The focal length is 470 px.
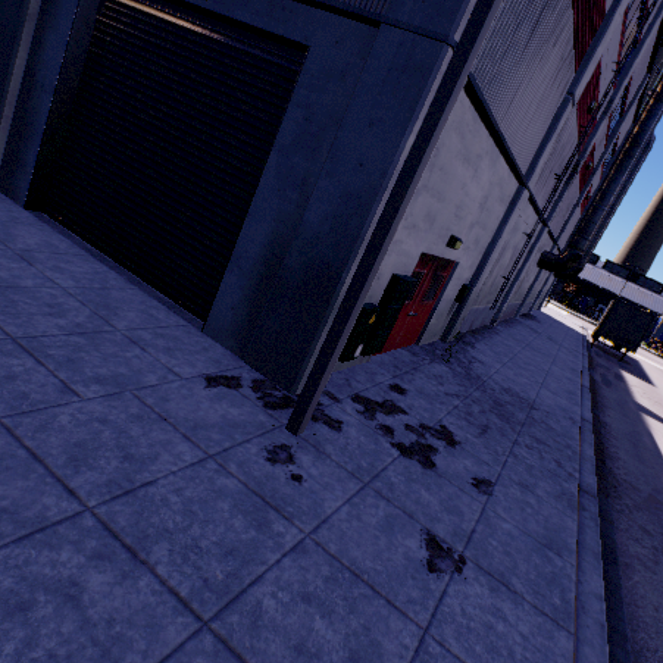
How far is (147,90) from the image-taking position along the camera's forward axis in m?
8.40

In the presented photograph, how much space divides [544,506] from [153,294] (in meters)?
7.10

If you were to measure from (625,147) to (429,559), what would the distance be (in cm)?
2469

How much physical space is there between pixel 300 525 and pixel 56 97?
9.01 meters

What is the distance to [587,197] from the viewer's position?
94.5 feet

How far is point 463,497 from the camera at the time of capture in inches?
235

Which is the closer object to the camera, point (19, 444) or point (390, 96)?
point (19, 444)

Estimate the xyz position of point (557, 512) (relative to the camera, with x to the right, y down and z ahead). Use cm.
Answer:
(332, 263, 662)

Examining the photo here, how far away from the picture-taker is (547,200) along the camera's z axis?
15.9 m

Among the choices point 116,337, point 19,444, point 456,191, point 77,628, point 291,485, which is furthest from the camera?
point 456,191

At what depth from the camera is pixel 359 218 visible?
19.7 feet

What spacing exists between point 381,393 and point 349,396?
0.86 metres

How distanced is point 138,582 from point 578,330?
43.4m

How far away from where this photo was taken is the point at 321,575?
3979 mm

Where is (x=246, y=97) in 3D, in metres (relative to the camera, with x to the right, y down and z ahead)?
(-1.29, -3.65, 7.41)

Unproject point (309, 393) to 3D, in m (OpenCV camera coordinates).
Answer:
(-0.23, 0.72, 5.64)

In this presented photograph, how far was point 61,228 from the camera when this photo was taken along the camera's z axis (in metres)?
9.56

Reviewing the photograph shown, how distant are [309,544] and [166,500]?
1268 millimetres

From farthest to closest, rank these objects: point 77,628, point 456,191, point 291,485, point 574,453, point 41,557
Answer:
1. point 574,453
2. point 456,191
3. point 291,485
4. point 41,557
5. point 77,628

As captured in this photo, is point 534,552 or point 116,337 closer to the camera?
point 534,552

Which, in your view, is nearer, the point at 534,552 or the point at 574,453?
the point at 534,552

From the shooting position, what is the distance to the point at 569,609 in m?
4.75

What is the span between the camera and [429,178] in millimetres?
7298
